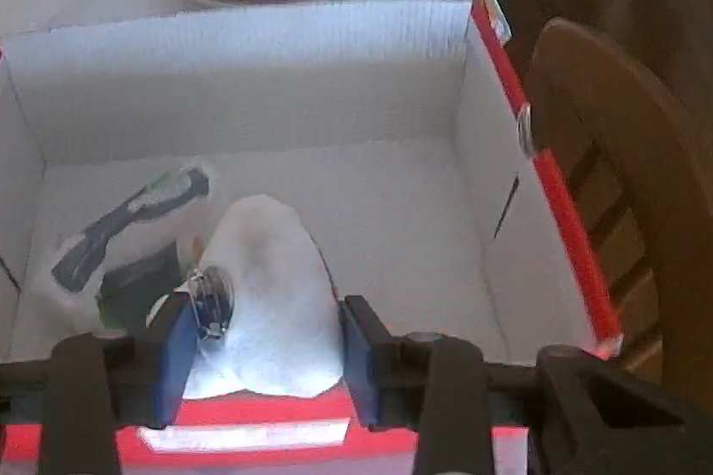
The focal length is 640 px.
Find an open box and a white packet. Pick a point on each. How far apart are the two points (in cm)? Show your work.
Open box: at (499, 67), depth ≈ 30.7 cm
White packet: at (271, 303), depth ≈ 13.7 cm
Offset across the image ≈ 14.0 cm
Depth offset = 30.7 - 13.7 = 17.0 cm
Straight-line distance = sqrt(offset across the image^2 + depth offset^2) = sqrt(14.0^2 + 17.0^2) = 22.0 cm
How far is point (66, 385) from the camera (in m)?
0.08
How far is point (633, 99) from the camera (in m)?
0.41
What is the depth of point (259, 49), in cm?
35.9
